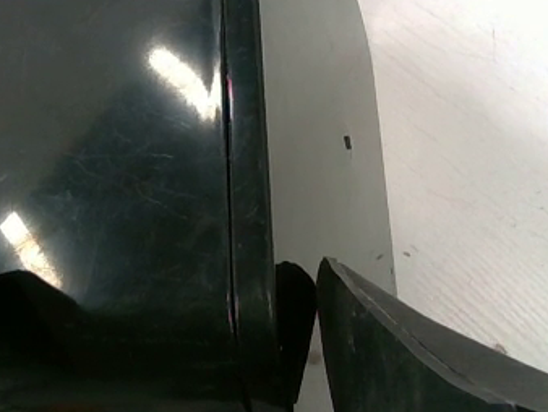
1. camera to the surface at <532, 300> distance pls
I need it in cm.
28.2
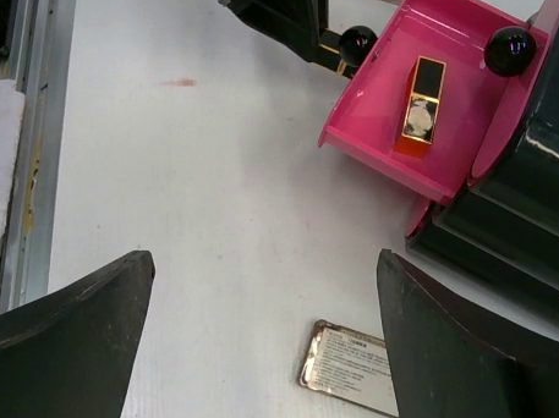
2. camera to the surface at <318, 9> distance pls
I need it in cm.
38.4
